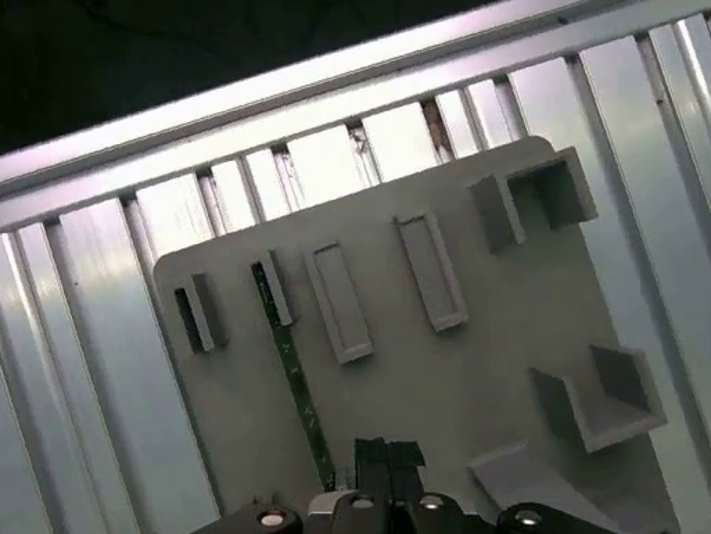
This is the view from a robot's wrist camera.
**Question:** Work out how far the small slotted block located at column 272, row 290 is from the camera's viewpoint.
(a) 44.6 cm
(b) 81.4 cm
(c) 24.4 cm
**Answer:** (c) 24.4 cm

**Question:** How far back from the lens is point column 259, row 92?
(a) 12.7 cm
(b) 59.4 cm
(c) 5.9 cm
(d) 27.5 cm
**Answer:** (d) 27.5 cm

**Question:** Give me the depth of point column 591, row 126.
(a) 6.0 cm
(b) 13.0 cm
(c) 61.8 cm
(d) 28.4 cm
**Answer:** (d) 28.4 cm

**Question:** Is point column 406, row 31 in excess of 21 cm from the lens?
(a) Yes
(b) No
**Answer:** (a) Yes

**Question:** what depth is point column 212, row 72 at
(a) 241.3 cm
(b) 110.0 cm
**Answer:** (b) 110.0 cm

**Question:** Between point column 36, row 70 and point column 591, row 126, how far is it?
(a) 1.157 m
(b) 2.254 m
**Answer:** (a) 1.157 m

